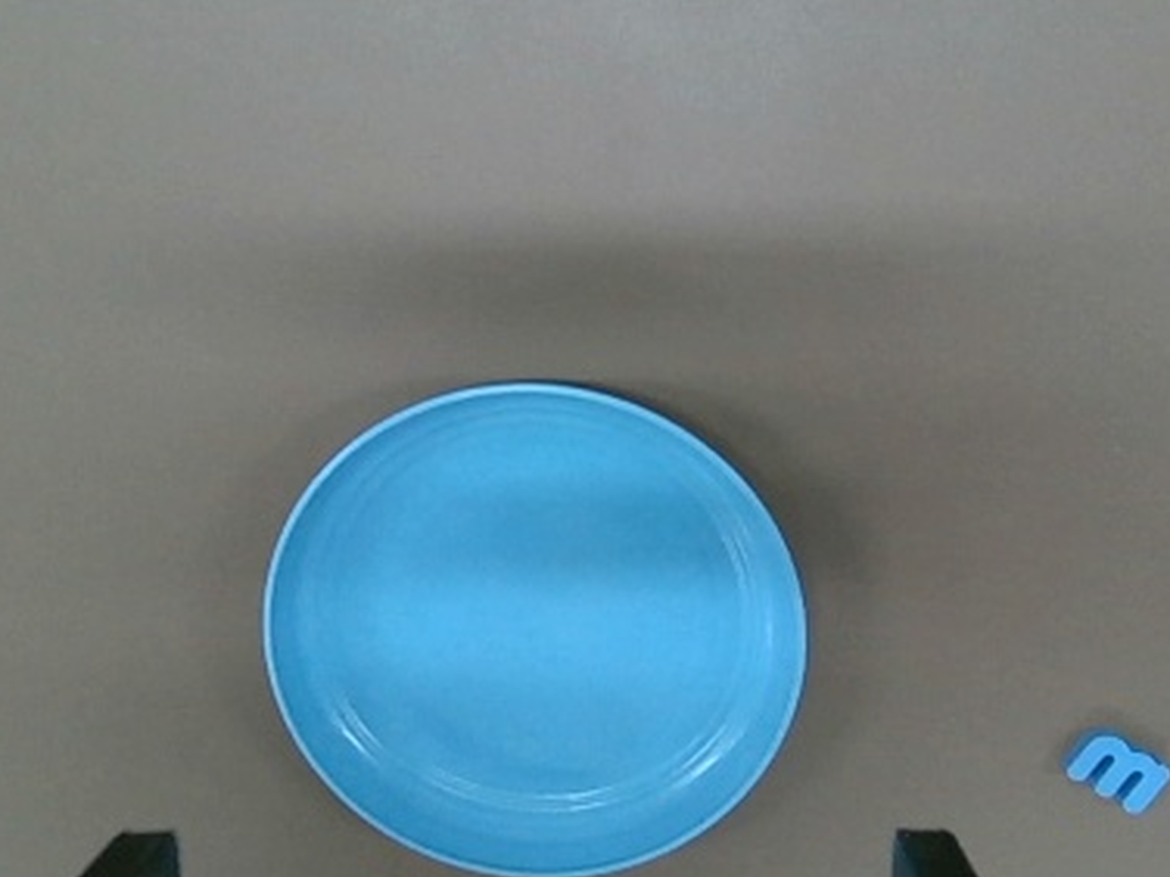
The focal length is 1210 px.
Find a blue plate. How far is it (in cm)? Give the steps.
Position in the image: (539, 623)
Edge pixels: (266, 631), (804, 631)
Apparent size = 804 - 266 = 538 px
Real size: about 19.7 cm
Depth = focal length * real size / apparent size = 1210 * 19.7 / 538 = 44.3 cm
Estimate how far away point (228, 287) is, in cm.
43.3
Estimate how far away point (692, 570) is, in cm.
44.8
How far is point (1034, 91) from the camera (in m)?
0.408
